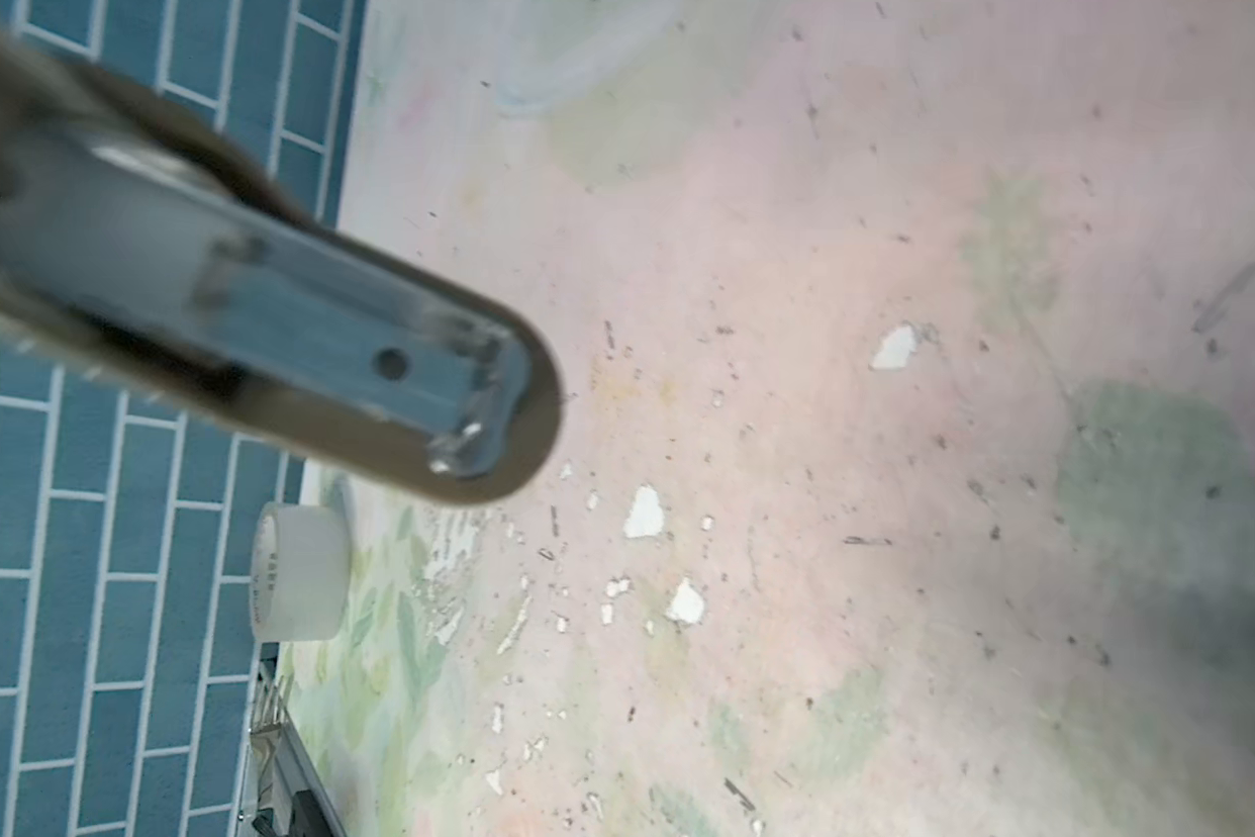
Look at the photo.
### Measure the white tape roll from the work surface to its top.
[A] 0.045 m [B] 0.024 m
A

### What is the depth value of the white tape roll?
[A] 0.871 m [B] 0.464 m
B

